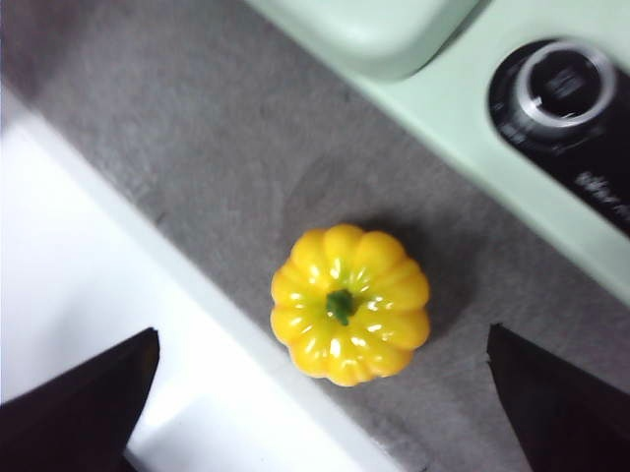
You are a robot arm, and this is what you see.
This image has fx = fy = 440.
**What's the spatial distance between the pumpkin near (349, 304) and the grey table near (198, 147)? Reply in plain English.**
Just about 14.9cm.

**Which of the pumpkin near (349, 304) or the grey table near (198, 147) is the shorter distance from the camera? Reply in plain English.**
That would be the pumpkin.

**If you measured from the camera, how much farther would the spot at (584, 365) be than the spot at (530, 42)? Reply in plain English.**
Close to 5.4cm.

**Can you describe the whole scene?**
A shiny yellow pumpkin with a green stem sits on a grey surface, between a white object at the lower left and a pale green appliance at the upper right. The appliance has a black panel with a silver-ringed knob. Two dark gripper fingers reach in from the lower corners.

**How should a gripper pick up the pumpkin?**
Grip its sides gently.

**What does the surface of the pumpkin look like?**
It is glossy, with rounded ribs separated by grooves running out from the centre.

